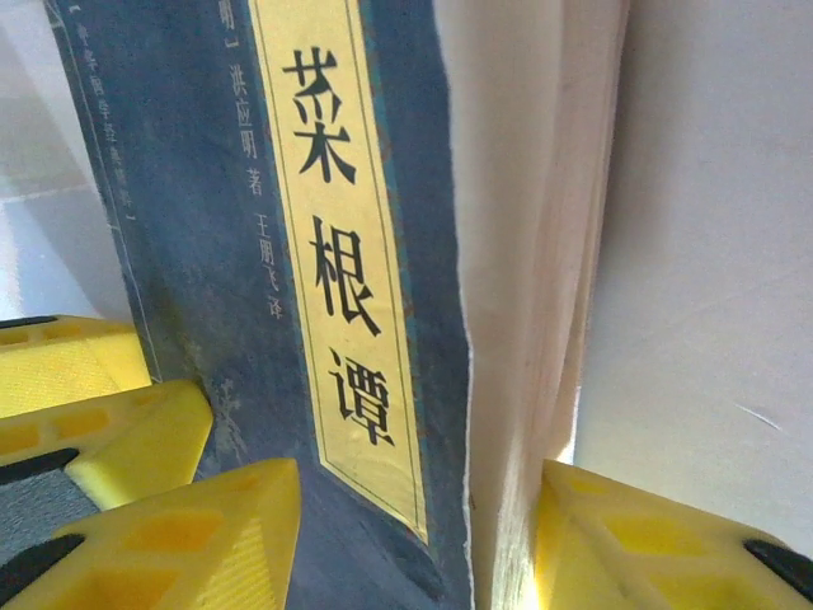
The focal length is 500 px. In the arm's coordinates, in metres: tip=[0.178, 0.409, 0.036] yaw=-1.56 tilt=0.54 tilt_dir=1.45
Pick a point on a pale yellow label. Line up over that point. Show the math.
Pale yellow label: at (343, 292)
Where the gripper would land: (411, 484)
Error right in the image ≈ -0.011 m
Error up in the image ≈ 0.038 m
Image right, in the arm's axes = (cos(yaw), sin(yaw)) = (cos(-1.56), sin(-1.56)) = (0.011, -1.000)
Image up, in the arm's axes = (-sin(yaw), cos(yaw)) = (1.000, 0.011)
Move = error right × image right + error up × image up = -0.011 × (0.011, -1.000) + 0.038 × (1.000, 0.011) = (0.038, 0.011) m
Goal = tip + move = (0.178, 0.409) + (0.038, 0.011) = (0.216, 0.420) m
Length of the move = √(0.038² + 0.011²) = 0.040 m
Lined up already (within 0.02 m)? 0.040 ≥ 0.02, so no
